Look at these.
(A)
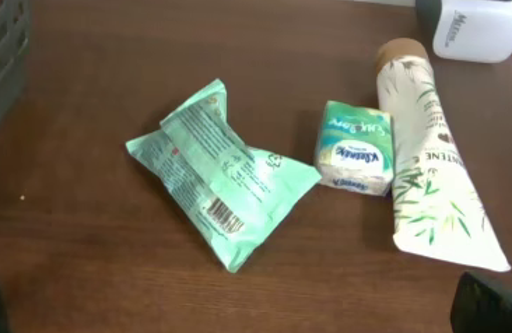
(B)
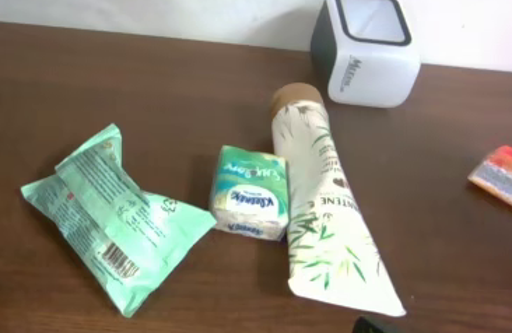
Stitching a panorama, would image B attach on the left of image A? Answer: No
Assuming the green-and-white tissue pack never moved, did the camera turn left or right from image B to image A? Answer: Left
